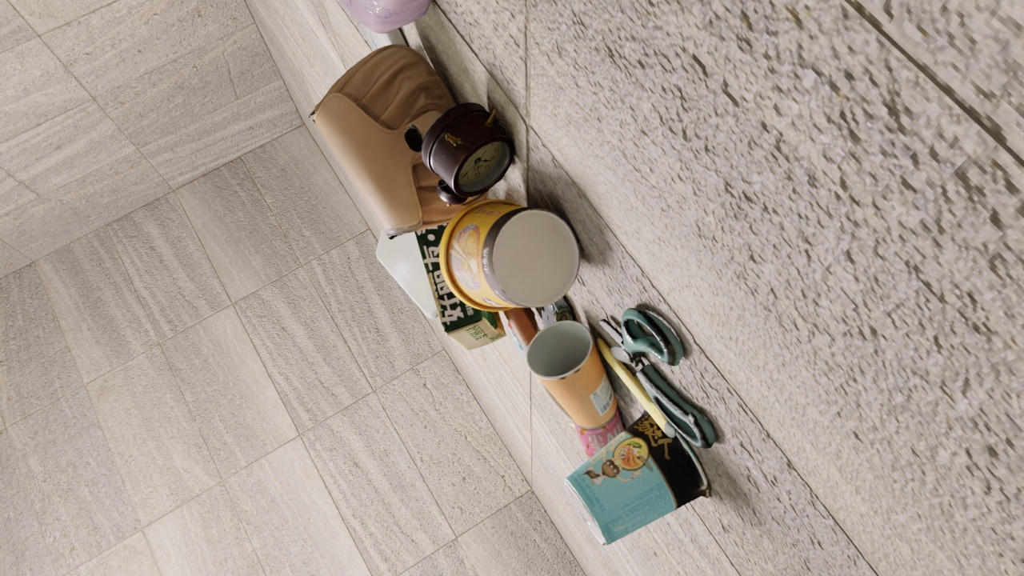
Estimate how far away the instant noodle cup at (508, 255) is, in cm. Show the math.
Endpoints: (439, 255), (579, 255)
Real span ≈ 13.9 cm
Span in the image = 579 - 439 = 140 px
Focal length ≈ 730 px
Depth = focal length · real span / span in the image = 730 · 13.9 / 140 = 72.5 cm
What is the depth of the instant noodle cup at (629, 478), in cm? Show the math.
Endpoints: (578, 507), (692, 446)
Real span ≈ 13.4 cm
Span in the image = √((692 - 578)² + (507 - 446)²) = 129 px
Depth = focal length · real span / span in the image = 730 · 13.4 / 129 = 75.8 cm
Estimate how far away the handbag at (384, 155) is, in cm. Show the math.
Endpoints: (350, 67), (450, 219)
Real span ≈ 20.3 cm
Span in the image = √((450 - 350)² + (219 - 67)²) = 182 px
Depth = focal length · real span / span in the image = 730 · 20.3 / 182 = 81.4 cm
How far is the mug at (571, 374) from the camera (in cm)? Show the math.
Endpoints: (549, 325), (599, 427)
Real span ≈ 13.0 cm
Span in the image = √((599 - 549)² + (427 - 325)²) = 114 px
Depth = focal length · real span / span in the image = 730 · 13.0 / 114 = 83.2 cm
